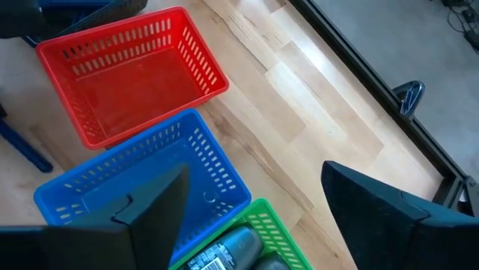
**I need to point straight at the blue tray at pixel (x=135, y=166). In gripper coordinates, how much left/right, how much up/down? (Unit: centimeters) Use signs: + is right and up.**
(-13, -7)

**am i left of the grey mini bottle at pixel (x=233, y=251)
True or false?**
false

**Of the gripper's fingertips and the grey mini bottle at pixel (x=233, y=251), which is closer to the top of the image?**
the gripper's fingertips

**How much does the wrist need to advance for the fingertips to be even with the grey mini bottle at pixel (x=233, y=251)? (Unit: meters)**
0.07

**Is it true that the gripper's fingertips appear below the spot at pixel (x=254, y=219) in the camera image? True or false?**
false

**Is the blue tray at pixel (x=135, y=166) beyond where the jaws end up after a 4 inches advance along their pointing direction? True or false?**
true

